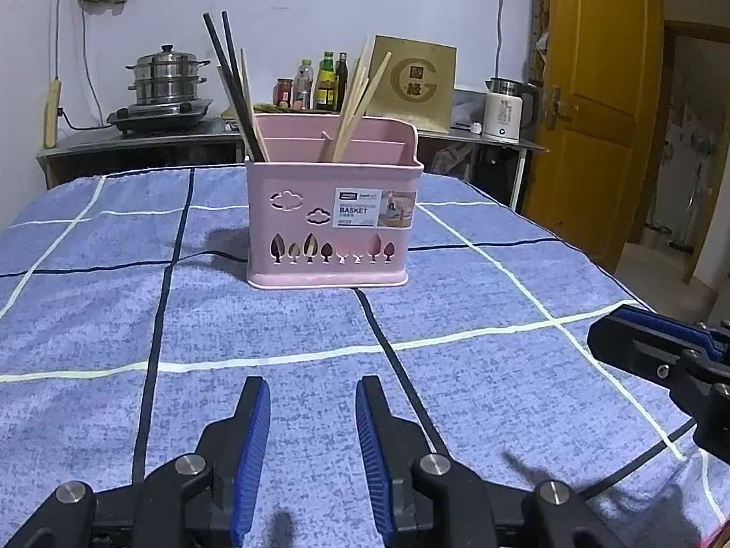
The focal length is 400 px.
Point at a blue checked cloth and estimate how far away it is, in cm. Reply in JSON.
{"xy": [109, 327], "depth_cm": 27.6}
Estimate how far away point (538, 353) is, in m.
0.28
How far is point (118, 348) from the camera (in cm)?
25.7
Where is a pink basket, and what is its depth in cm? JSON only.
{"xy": [322, 224], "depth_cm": 32.7}
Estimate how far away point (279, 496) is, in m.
0.17
